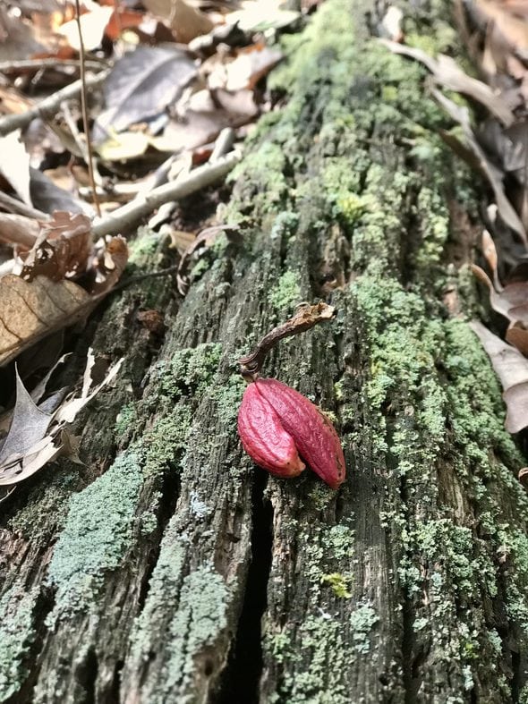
Please tell me the depth of the dry brown leaf at column 456, row 79 as seen from the camera. [inches] A rough figure will do. Digits only.
=> 16
Please tell me the depth of the brown stem at column 282, row 331 as seen from the camera. [inches] A rough figure will do. Digits only.
=> 10
Please tell me the depth of pixel column 138, row 224 as seen from the camera. [inches] A rough figure will do. Digits only.
=> 14
Please tell me the depth of the small stick at column 165, row 195 as seen from the camera. [inches] A rough figure will do. Digits only.
=> 14
Please tell me the depth of the pink seed pod at column 293, row 428 as seen from the camera. [inches] A rough figure will do. Digits only.
=> 10
